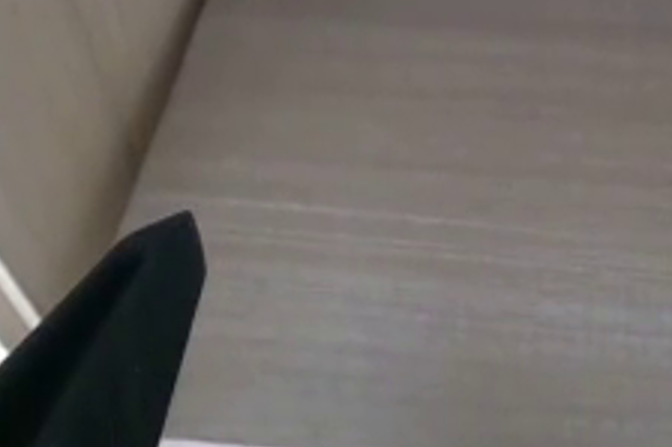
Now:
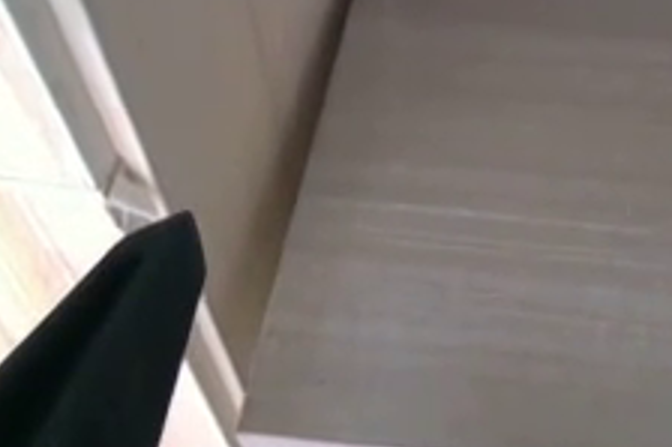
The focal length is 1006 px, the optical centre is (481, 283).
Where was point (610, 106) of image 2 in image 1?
[455, 99]
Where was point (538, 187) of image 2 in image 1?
[374, 180]
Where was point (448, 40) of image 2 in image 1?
[300, 34]
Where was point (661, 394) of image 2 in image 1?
[475, 386]
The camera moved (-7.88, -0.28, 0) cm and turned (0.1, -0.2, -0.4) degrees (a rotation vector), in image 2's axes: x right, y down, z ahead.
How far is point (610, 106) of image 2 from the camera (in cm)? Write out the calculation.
Match in image 1: (455, 99)
Lens distortion: small
With the camera's turn undone = (455, 99) rotated by (-0.1, 0.2, 0.4) degrees = (460, 101)
Parallax in x = 460 − 610 = -150 px
Pixels from centre = 460 − 481 = -21 px
Depth = (focal length × move right − pixels from centre × move ahead) ÷ parallax = (1006 × (-7.88) − (-21) × 0) ÷ (-150) = (-7927.28 − 0) ÷ (-150) = -7927.28 ÷ (-150) = 52.8 cm
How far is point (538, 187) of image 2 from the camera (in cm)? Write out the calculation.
Match in image 1: (374, 180)
Lens distortion: small
With the camera's turn undone = (374, 180) rotated by (-0.1, 0.2, 0.4) degrees = (378, 181)
Parallax in x = 378 − 538 = -160 px
Pixels from centre = 378 − 481 = -103 px
Depth = (focal length × move right − pixels from centre × move ahead) ÷ parallax = (1006 × (-7.88) − (-103) × 0) ÷ (-160) = (-7927.28 − 0) ÷ (-160) = -7927.28 ÷ (-160) = 49.5 cm
